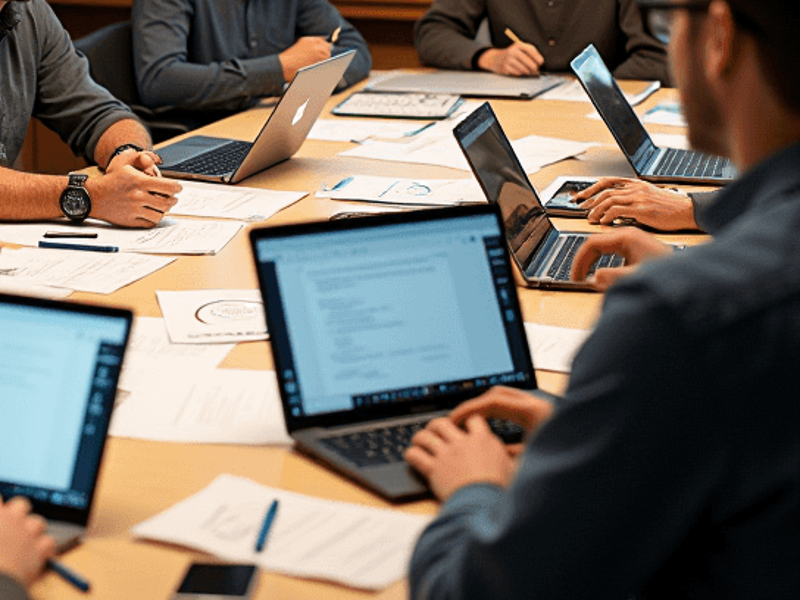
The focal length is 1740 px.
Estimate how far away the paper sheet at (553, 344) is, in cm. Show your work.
Edges: (526, 333), (588, 333)
Physical span ≈ 7.7 cm
Span in the image = 588 - 526 = 62 px
Distance = focal length × physical span / span in the image = 1740 × 7.7 / 62 = 216.1 cm
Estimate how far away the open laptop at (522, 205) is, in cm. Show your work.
Edges: (479, 106), (579, 290)
Physical span ≈ 31.2 cm
Span in the image = √((579 - 479)² + (290 - 106)²) = 209 px
Distance = focal length × physical span / span in the image = 1740 × 31.2 / 209 = 259.8 cm
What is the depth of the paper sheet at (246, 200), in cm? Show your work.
Edges: (169, 211), (306, 192)
Physical span ≈ 23.1 cm
Span in the image = √((306 - 169)² + (211 - 192)²) = 138 px
Distance = focal length × physical span / span in the image = 1740 × 23.1 / 138 = 291.3 cm
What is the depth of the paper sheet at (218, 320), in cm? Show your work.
Edges: (163, 318), (264, 315)
Physical span ≈ 13.3 cm
Span in the image = √((264 - 163)² + (318 - 315)²) = 101 px
Distance = focal length × physical span / span in the image = 1740 × 13.3 / 101 = 229.1 cm
